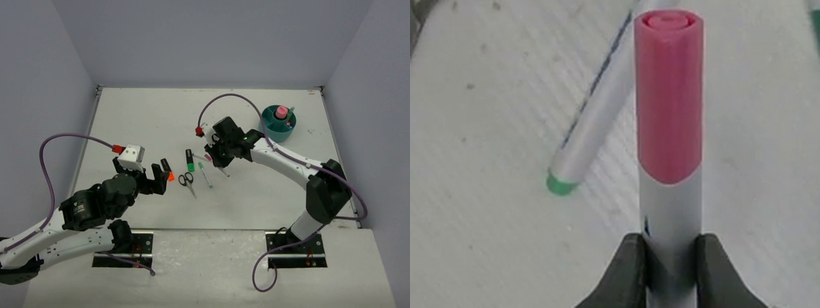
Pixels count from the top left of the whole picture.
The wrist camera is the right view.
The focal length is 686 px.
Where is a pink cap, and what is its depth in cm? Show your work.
Pixel: (667, 93)
Opposite edges: (668, 9), (668, 183)
Size in the image = 183 - 9 = 174 px
Real size ≈ 3.3 cm
Depth = focal length × real size / size in the image = 686 × 3.3 / 174 = 13.0 cm
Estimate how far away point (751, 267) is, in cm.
26.4
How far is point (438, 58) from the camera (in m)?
0.251
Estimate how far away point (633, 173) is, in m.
0.258
